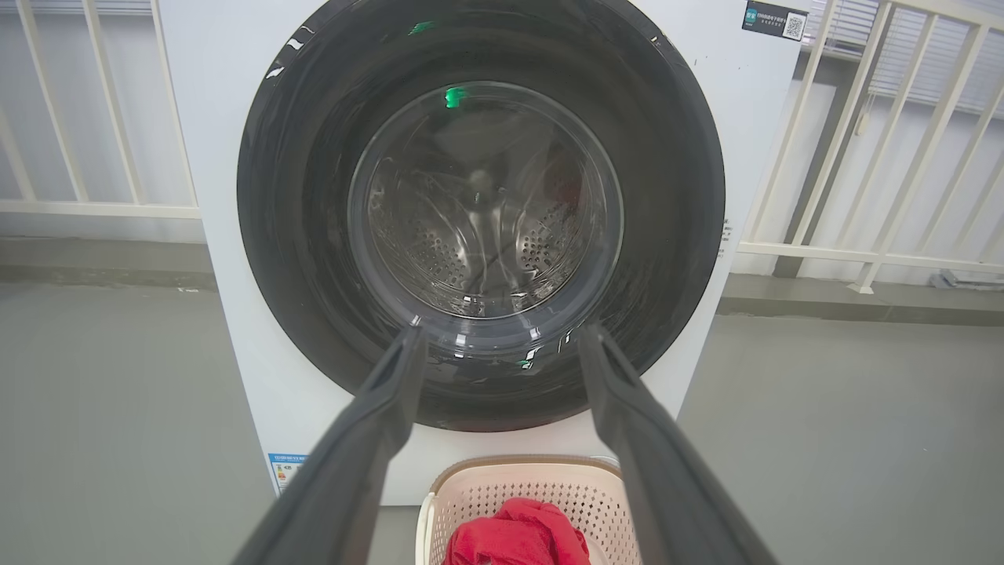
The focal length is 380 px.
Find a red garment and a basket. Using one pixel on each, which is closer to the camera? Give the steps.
Red garment: at (528, 536), depth ≈ 47.4 cm
Basket: at (576, 483), depth ≈ 58.8 cm
Depths: 47.4 < 58.8
Closer: red garment
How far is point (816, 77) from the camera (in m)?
1.33
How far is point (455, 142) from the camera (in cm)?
41.2
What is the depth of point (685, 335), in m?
0.51
